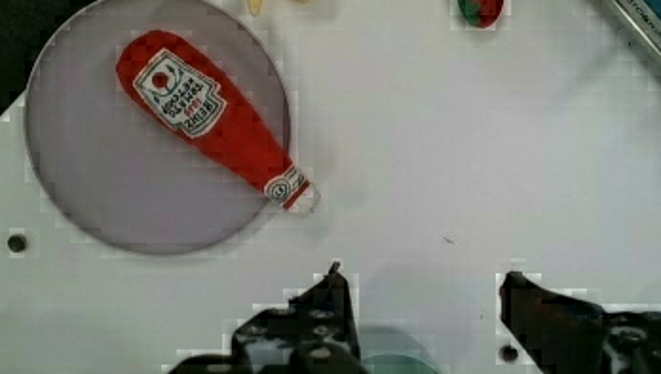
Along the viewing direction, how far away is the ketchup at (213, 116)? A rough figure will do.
20 inches
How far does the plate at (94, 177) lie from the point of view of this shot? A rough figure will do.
20 inches
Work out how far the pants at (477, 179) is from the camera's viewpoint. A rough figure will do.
no pants in this image
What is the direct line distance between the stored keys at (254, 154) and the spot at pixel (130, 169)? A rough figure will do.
not in the image
